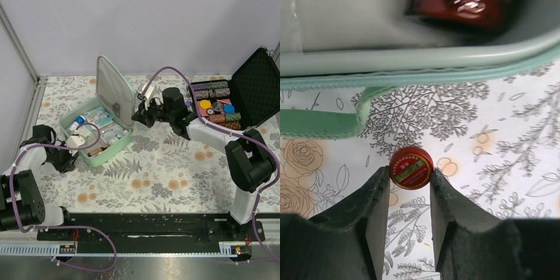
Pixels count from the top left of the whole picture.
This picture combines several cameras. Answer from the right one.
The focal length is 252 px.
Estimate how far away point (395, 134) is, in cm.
16.3
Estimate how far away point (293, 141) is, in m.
0.164
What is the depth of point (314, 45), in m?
0.136
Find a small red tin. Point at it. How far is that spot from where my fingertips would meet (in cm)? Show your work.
Where the fingertips would meet: at (409, 174), depth ~ 14.9 cm
Small red tin: at (411, 168), depth ~ 14.1 cm
Ahead = object depth - fingertip depth = 14.1 - 14.9 = -0.8 cm
Right of the fingertips ~ 0.1 cm
Down from the fingertips ~ -0.4 cm
Distance = sqrt(ahead**2 + right**2 + down**2) = sqrt((-0.8)**2 + 0.1**2 + (-0.4)**2) = 0.9 cm
